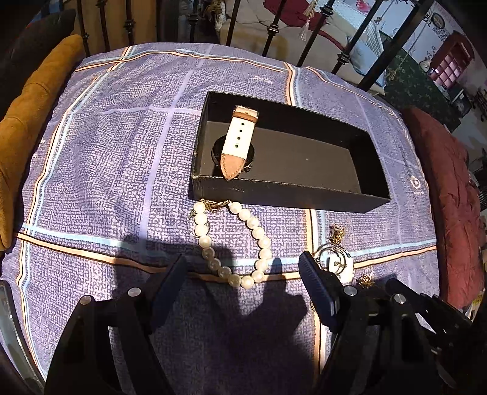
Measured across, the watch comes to 1.7 cm.
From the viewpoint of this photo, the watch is 11.8 cm away.
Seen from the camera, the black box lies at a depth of 19.8 cm.
